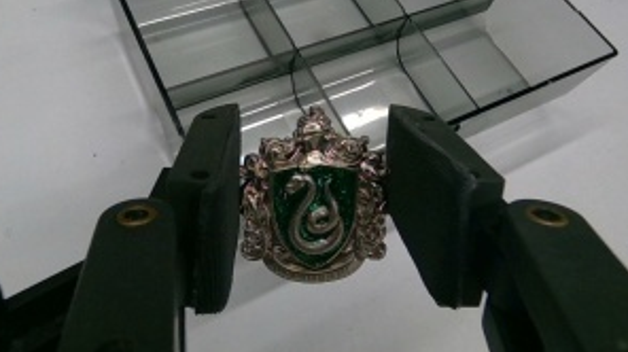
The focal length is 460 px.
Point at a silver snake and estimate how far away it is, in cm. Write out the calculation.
Position in the image: (323, 219)
Endpoints: (311, 177), (318, 253)
Size in pixels = sqrt((318 - 311)^2 + (253 - 177)^2) = 76 px
True size ≈ 1.6 cm
Depth = focal length * true size / size in pixels = 460 * 1.6 / 76 = 9.7 cm
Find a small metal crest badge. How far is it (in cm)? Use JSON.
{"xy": [315, 172], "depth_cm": 9.2}
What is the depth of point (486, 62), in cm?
23.6
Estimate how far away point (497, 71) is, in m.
0.23
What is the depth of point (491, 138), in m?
0.21
